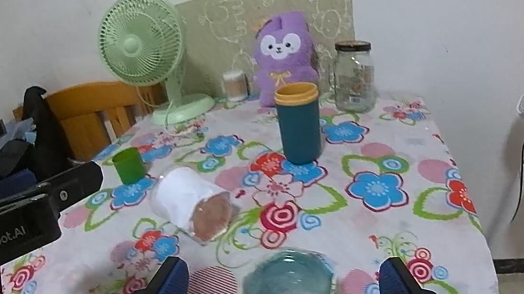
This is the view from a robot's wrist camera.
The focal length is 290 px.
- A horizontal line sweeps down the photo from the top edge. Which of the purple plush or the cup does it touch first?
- the purple plush
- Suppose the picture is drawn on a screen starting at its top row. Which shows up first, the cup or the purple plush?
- the purple plush
